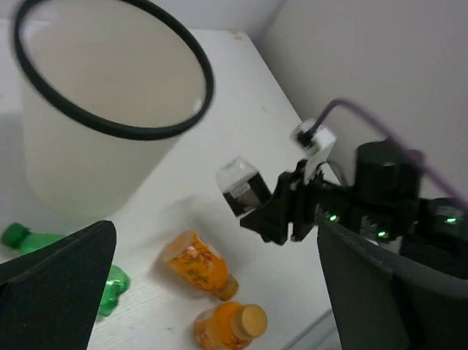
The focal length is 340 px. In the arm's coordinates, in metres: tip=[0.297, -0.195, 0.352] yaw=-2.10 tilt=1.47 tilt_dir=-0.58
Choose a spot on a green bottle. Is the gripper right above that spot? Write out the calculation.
Green bottle: pixel (17, 237)
Spot straight below the gripper: (84, 341)
Error right in the image: about -0.104 m
Error up in the image: about 0.100 m
Image right, in the arm's axes = (cos(yaw), sin(yaw)) = (cos(-2.10), sin(-2.10)) = (-0.505, -0.863)
Image up, in the arm's axes = (-sin(yaw), cos(yaw)) = (0.863, -0.505)
Move = error right * image right + error up * image up = -0.104 * (-0.505, -0.863) + 0.100 * (0.863, -0.505) = (0.139, 0.039) m
Target = tip + move = (0.297, -0.195) + (0.139, 0.039) = (0.436, -0.156) m
Length of the move = sqrt(0.139^2 + 0.039^2) = 0.144 m
Lined up (within 0.02 m)? 0.144 >= 0.02, so no
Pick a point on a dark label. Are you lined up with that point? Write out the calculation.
Dark label: pixel (248, 195)
Spot straight below the gripper: (84, 341)
Error right in the image: about 0.158 m
Error up in the image: about 0.184 m
Image right, in the arm's axes = (cos(yaw), sin(yaw)) = (cos(-2.10), sin(-2.10)) = (-0.505, -0.863)
Image up, in the arm's axes = (-sin(yaw), cos(yaw)) = (0.863, -0.505)
Move = error right * image right + error up * image up = 0.158 * (-0.505, -0.863) + 0.184 * (0.863, -0.505) = (0.079, -0.229) m
Target = tip + move = (0.297, -0.195) + (0.079, -0.229) = (0.376, -0.424) m
Length of the move = sqrt(0.079^2 + (-0.229)^2) = 0.242 m
Lined up (within 0.02 m)? 0.242 >= 0.02, so no
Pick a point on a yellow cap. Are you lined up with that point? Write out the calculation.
Yellow cap: pixel (249, 321)
Spot straight below the gripper: (84, 341)
Error right in the image: about 0.169 m
Error up in the image: about 0.020 m
Image right, in the arm's axes = (cos(yaw), sin(yaw)) = (cos(-2.10), sin(-2.10)) = (-0.505, -0.863)
Image up, in the arm's axes = (-sin(yaw), cos(yaw)) = (0.863, -0.505)
Move = error right * image right + error up * image up = 0.169 * (-0.505, -0.863) + 0.020 * (0.863, -0.505) = (-0.068, -0.156) m
Target = tip + move = (0.297, -0.195) + (-0.068, -0.156) = (0.229, -0.351) m
Length of the move = sqrt((-0.068)^2 + (-0.156)^2) = 0.170 m
Lined up (within 0.02 m)? 0.170 >= 0.02, so no
